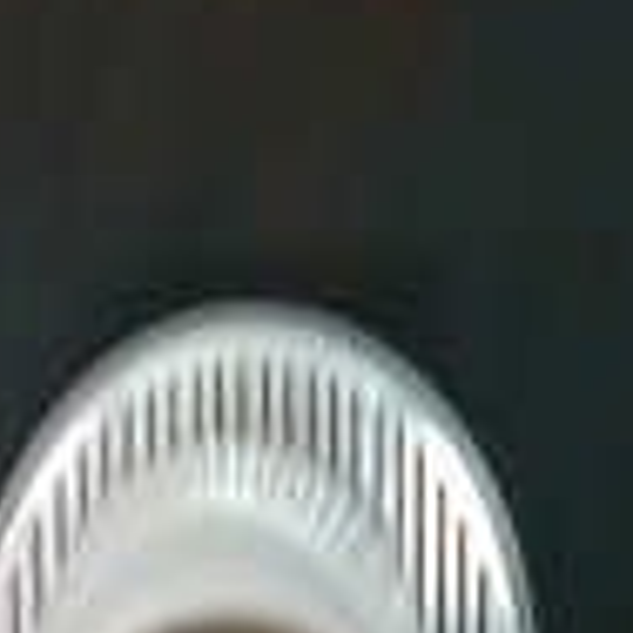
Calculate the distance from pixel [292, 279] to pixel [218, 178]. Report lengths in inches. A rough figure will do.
1 inch

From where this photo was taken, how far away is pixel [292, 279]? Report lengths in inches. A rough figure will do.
17 inches

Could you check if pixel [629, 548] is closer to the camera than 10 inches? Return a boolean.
false

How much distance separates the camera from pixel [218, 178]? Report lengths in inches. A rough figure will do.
17 inches

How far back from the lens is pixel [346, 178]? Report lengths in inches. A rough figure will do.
17 inches

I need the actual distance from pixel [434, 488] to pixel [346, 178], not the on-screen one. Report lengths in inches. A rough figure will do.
2 inches

